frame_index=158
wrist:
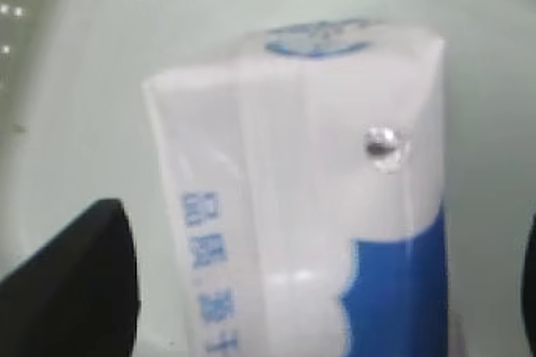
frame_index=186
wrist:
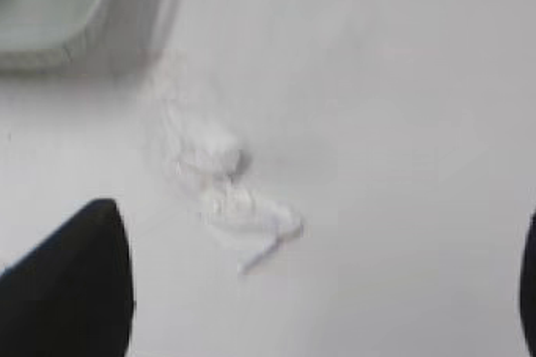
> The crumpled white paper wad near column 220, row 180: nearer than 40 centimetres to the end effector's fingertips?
yes
